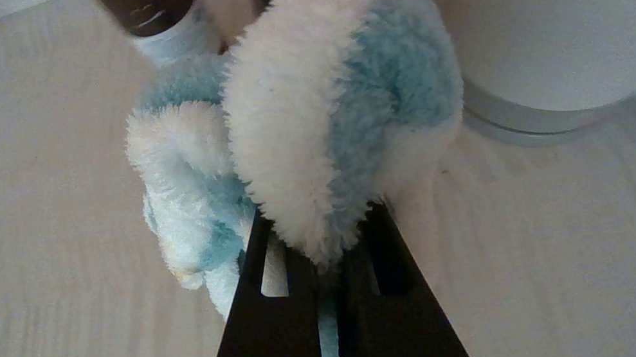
Hey, which is nearer the camera, pixel (607, 208) or pixel (120, 152)?
(1) pixel (120, 152)
(2) pixel (607, 208)
2
Need depth of pixel (516, 271) from the camera.
(1) 63.3cm
(2) 138.0cm
(3) 29.1cm
(4) 13.3cm
3
If you measured straight from pixel (451, 178) to pixel (120, 152) with a ruler, what would you get?
(1) 28.7cm
(2) 7.6cm
(3) 55.8cm
(4) 14.8cm
1
